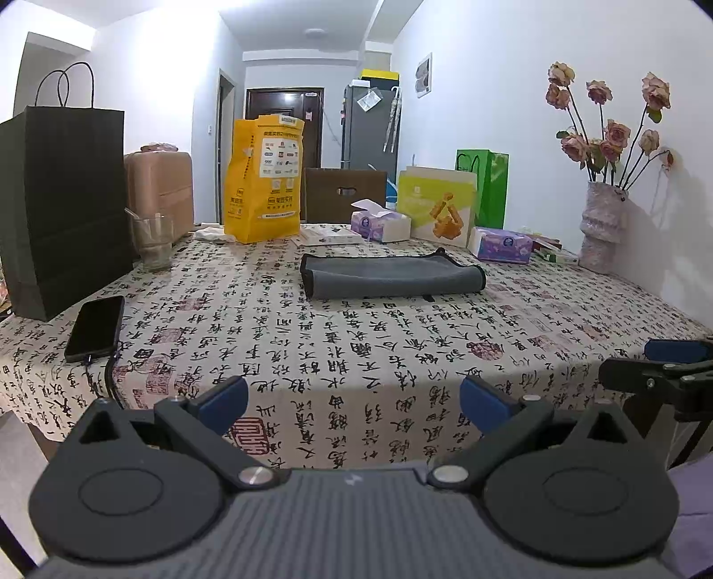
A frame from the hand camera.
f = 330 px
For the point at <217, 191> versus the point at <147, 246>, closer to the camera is the point at <147, 246>.
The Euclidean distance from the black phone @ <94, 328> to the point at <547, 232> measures 52.1 in.
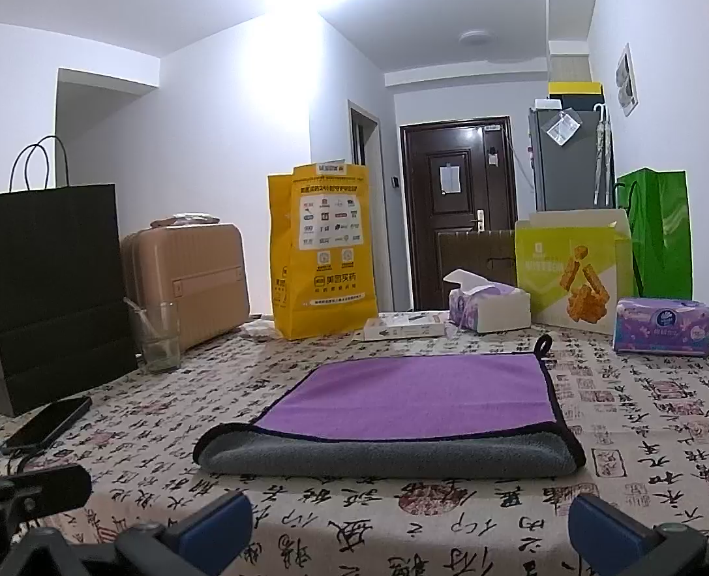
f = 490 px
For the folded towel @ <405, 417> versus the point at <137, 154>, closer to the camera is the folded towel @ <405, 417>.
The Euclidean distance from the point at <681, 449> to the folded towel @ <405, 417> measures 9.4 in.
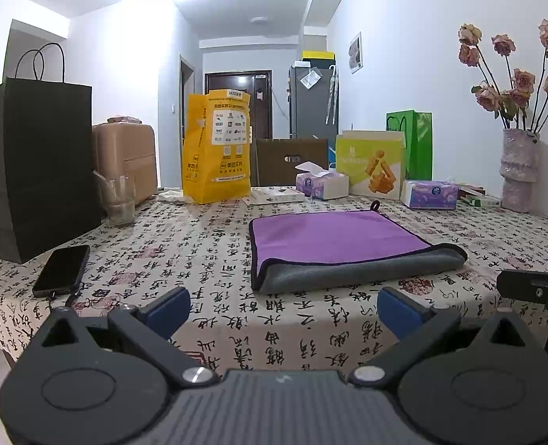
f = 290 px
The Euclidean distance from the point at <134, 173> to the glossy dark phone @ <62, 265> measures 16.1 in.
